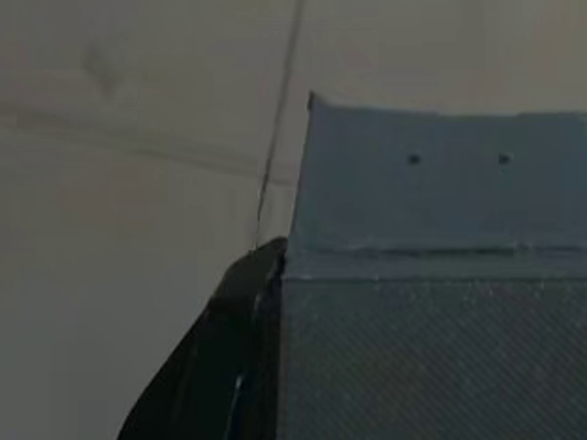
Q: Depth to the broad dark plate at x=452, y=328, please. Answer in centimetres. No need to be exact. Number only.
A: 9
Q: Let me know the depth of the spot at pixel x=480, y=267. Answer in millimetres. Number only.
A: 89
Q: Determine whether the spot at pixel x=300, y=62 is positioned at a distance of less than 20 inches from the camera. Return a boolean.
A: False
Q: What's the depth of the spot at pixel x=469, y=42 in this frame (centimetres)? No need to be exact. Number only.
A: 82
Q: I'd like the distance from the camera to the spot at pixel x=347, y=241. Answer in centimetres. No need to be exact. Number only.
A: 10
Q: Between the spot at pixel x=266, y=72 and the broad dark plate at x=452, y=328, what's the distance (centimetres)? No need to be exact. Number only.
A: 73
